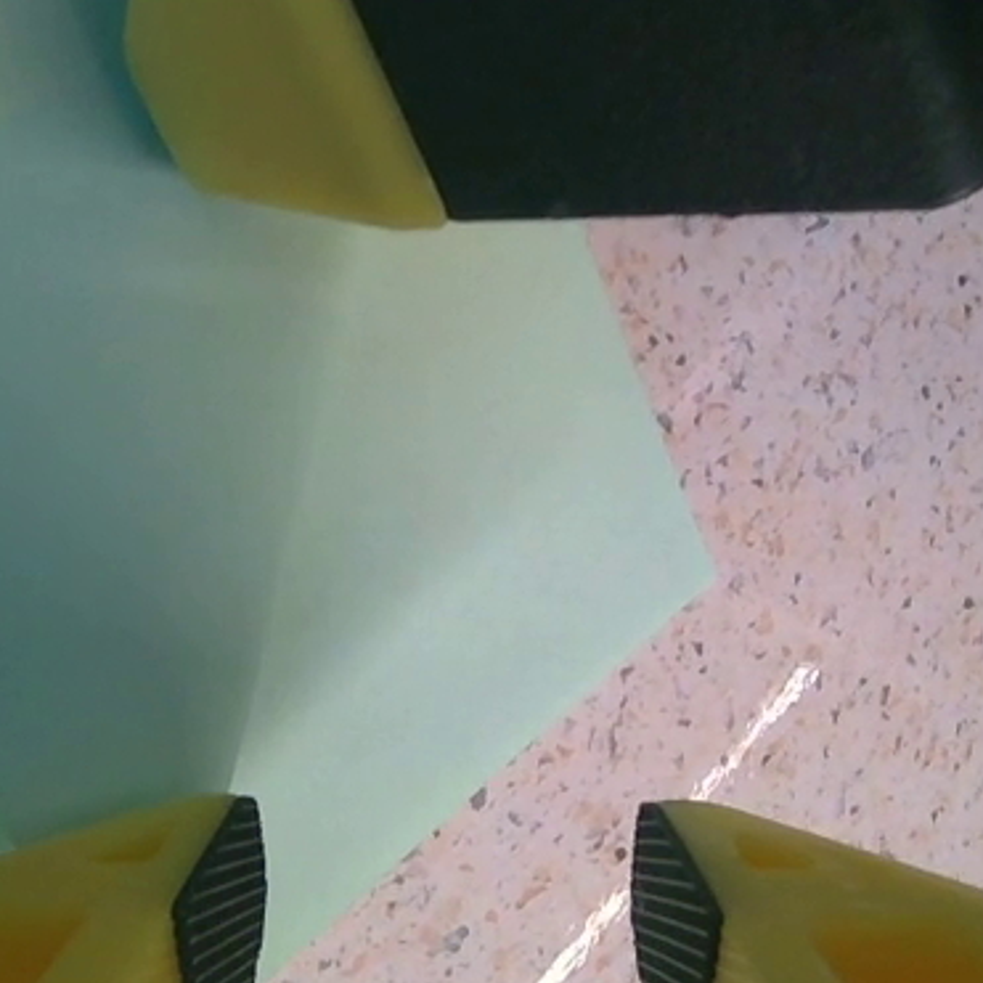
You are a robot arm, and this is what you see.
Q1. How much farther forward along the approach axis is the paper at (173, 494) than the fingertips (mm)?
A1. 27 millimetres

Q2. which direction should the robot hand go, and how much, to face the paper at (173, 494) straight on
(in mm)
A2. left: 29 millimetres; up: 21 millimetres

